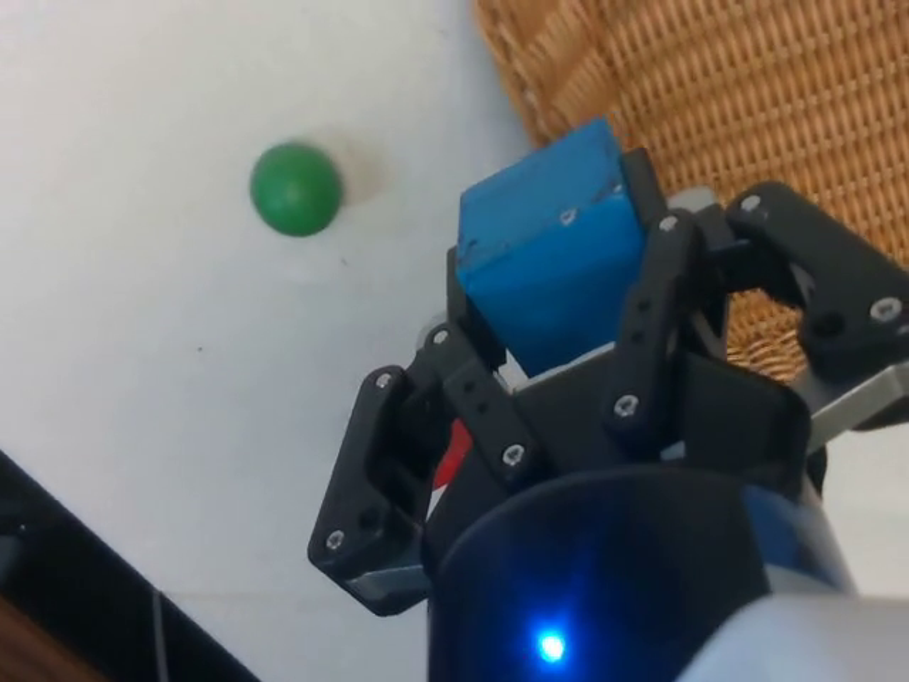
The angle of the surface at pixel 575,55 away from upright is 29°.
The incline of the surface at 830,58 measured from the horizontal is 6°.
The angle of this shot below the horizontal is 50°.
